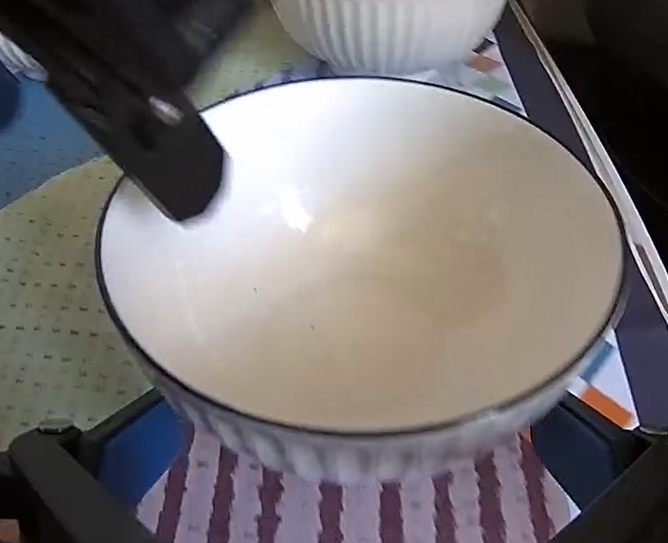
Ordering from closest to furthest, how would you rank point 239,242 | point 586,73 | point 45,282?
point 239,242 → point 45,282 → point 586,73

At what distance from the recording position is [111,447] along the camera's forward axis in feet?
0.322

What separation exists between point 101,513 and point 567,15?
1.596 ft

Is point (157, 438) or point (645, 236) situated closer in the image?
point (157, 438)

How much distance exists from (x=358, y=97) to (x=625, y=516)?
137mm

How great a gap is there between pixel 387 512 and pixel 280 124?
0.106 metres

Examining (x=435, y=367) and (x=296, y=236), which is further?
(x=296, y=236)

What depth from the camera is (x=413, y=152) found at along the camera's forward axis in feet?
0.548

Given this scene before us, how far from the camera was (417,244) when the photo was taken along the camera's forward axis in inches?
6.31

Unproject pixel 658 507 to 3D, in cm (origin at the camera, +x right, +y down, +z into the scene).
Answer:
(4.0, 3.0, 6.8)

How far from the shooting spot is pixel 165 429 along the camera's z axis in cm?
11.2

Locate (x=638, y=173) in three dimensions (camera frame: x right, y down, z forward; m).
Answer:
(0.157, -0.050, 0.303)

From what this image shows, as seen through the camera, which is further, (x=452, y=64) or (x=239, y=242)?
(x=452, y=64)

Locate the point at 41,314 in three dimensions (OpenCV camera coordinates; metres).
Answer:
(-0.094, 0.014, 0.192)

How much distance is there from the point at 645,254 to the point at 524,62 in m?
0.153

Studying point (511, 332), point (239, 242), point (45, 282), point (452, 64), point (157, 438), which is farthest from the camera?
point (452, 64)

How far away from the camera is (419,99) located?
169 mm

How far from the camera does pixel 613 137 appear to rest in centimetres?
31.4

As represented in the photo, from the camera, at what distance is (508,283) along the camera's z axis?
0.142 meters

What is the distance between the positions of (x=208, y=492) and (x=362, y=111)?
0.109 meters

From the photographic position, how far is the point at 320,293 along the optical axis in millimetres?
158

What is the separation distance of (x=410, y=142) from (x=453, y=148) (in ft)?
0.043

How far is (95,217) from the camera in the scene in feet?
0.744
